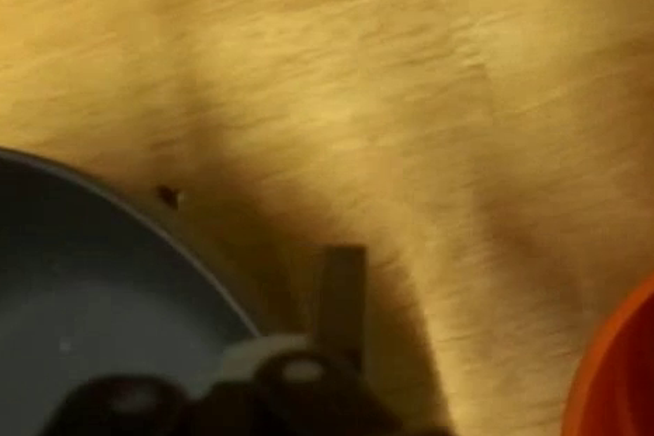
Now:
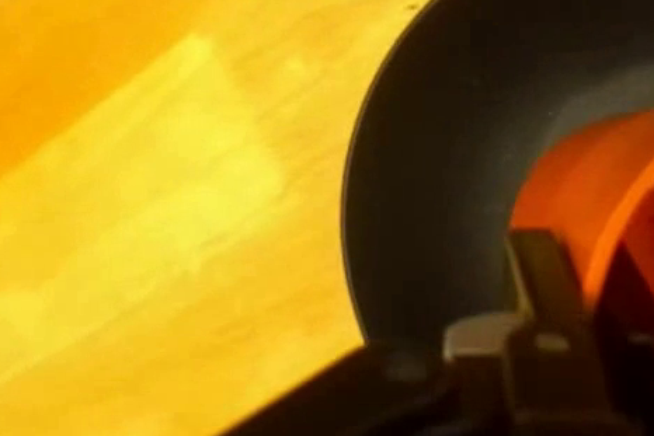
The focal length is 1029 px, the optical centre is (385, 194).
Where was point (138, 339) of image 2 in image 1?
out of view
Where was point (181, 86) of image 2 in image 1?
out of view
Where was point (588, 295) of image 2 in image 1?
on the gripper
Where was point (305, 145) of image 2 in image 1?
out of view
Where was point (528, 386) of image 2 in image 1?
on the gripper
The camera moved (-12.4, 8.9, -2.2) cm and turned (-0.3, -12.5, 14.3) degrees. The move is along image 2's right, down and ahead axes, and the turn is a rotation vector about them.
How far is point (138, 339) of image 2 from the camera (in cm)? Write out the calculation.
Match in image 1: out of view, so can't triangulate
Depth by eye ≈ 43.5 cm
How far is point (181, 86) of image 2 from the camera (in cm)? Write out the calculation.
Match in image 1: out of view, so can't triangulate
Depth by eye ≈ 40.3 cm
